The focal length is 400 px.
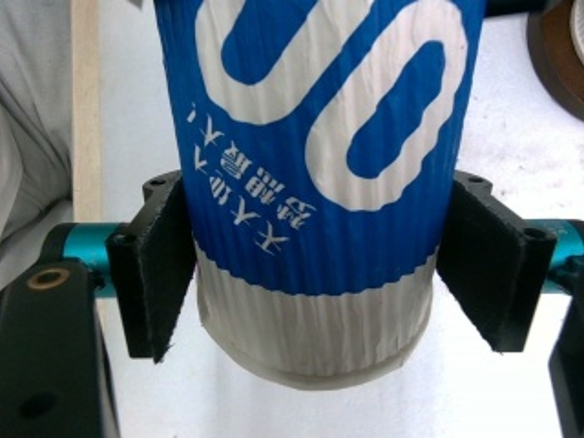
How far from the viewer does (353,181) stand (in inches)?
2.86

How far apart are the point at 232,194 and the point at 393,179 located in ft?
0.100

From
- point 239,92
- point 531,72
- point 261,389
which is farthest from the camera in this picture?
point 531,72

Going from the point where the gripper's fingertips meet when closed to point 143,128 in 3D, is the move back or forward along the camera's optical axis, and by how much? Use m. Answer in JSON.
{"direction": "forward", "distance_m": 0.077}

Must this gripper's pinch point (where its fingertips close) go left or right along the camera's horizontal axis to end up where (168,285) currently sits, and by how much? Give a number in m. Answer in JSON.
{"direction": "left", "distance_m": 0.033}

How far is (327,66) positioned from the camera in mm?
63

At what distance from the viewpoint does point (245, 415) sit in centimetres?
17.8

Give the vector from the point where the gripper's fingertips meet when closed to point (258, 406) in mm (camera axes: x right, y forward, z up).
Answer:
(-21, 67, -79)

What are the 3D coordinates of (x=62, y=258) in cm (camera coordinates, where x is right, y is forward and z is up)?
(-4.7, 7.9, -0.8)

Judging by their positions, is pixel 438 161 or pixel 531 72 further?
pixel 531 72

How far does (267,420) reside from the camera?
0.179 meters

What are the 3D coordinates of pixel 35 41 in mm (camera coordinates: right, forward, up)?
(-180, 271, 125)

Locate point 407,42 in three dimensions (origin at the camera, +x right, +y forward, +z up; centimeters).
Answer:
(1.8, 6.3, 2.8)

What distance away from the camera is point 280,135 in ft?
0.225

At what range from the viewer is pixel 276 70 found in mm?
64

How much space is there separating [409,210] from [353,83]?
0.029m

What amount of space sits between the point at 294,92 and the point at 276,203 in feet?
0.068

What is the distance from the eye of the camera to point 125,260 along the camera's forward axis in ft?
0.241

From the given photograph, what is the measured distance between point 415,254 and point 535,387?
170mm

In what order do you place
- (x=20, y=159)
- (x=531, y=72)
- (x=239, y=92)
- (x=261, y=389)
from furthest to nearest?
1. (x=20, y=159)
2. (x=531, y=72)
3. (x=261, y=389)
4. (x=239, y=92)

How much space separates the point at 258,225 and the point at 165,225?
0.022 meters

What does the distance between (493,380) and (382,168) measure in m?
0.177

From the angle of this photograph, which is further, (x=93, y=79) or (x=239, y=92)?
(x=93, y=79)

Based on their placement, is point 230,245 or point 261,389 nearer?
point 230,245

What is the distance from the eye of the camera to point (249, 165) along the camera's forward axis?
7.2 cm

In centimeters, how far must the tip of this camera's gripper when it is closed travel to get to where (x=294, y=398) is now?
10.4

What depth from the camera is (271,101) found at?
66mm
